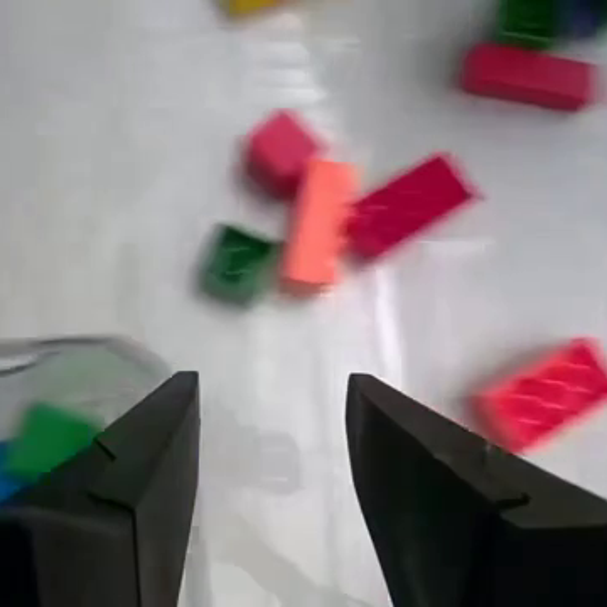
Measured along the approach axis, the fingertips are short of the long orange brick seen at column 329, row 184 by 6.9 inches.
The side of the gripper that the red long block seen at column 508, row 73 is on is the right.
For the fingertips to be even with the small green block seen at column 235, row 279, the arm must advance 6.3 inches.
The axial distance from the jaws to the red long block seen at column 508, row 73 is 9.4 inches.
Centering the tool tip on the long orange brick seen at column 329, row 184 calls for a sideways translation of 1.6 inches right.
